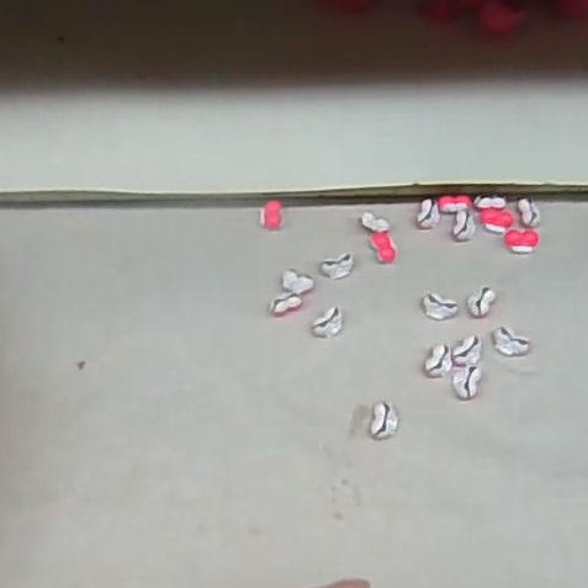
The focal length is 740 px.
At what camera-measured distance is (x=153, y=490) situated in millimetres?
288

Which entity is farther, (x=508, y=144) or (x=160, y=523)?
(x=508, y=144)

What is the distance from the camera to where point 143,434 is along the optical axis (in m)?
0.30

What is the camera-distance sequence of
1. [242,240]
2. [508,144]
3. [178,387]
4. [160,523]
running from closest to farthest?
1. [160,523]
2. [178,387]
3. [242,240]
4. [508,144]

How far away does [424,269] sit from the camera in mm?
339

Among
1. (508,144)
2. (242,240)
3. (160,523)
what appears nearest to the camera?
(160,523)

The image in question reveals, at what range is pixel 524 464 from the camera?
0.30 metres

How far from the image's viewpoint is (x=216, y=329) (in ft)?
1.06

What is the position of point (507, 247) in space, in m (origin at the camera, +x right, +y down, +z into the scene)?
(0.098, -0.022, 0.343)

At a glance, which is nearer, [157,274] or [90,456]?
[90,456]

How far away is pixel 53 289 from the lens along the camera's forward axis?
1.090 feet

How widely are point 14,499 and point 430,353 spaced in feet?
0.58

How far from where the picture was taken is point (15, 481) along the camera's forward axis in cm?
29.0

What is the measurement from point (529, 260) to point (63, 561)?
234 mm

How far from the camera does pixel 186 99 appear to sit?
48.1 centimetres

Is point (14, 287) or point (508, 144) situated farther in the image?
point (508, 144)

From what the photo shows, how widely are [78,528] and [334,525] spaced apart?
97 mm

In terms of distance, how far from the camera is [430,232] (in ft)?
1.14

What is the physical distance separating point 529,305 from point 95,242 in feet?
0.65

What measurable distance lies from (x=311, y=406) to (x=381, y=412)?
0.03 meters

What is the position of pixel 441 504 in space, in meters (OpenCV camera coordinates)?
(0.057, 0.081, 0.288)

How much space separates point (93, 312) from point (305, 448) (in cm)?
11.1

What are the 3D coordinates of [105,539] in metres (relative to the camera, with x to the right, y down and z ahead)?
(-0.071, 0.092, 0.278)
